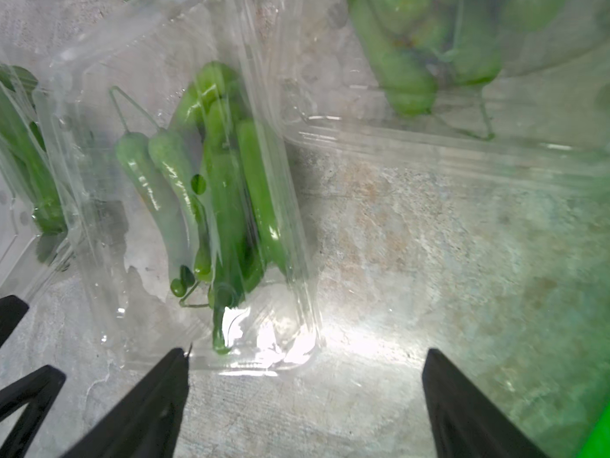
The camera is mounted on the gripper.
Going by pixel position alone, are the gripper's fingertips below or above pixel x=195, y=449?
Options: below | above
above
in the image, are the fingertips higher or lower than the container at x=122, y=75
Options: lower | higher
lower
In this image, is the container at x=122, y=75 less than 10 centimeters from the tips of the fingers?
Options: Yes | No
No
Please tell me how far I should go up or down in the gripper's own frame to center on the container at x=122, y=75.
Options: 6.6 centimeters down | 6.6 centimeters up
6.6 centimeters up
